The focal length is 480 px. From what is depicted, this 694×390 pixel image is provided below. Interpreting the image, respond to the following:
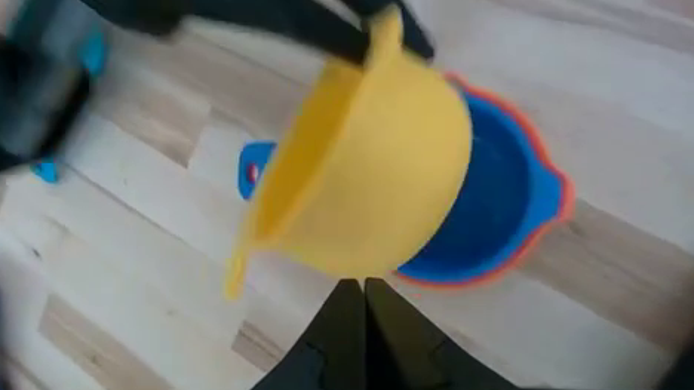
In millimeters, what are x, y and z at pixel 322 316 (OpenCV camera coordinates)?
(-4, 21, 84)

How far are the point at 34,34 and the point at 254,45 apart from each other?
0.543 ft

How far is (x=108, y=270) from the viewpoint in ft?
1.074

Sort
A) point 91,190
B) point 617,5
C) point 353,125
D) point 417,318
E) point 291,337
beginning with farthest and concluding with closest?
point 91,190
point 291,337
point 617,5
point 353,125
point 417,318

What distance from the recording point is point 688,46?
22.4 centimetres

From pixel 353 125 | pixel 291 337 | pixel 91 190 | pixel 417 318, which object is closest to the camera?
pixel 417 318

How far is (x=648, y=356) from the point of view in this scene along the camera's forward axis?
0.750 ft

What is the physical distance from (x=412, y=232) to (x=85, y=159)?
0.951 feet

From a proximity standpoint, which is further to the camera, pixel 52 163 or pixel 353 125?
pixel 52 163

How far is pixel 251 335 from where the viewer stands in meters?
0.293

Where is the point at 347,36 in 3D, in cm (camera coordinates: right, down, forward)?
(0.0, -4.3, 13.3)

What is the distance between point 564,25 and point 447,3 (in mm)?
57

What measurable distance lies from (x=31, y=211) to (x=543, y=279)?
356 millimetres

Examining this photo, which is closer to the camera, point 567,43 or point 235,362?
point 567,43

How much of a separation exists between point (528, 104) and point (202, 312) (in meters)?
0.227

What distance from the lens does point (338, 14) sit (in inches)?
5.23

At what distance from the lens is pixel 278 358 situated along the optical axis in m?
0.288

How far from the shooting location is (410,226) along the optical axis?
0.422ft

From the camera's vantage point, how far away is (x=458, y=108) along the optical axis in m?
0.137

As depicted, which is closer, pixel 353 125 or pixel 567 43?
pixel 353 125

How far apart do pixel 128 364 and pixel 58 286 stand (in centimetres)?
8.3

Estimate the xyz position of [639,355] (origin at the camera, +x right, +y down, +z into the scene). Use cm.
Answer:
(13.6, 7.5, 23.0)

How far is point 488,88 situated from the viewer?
0.249m
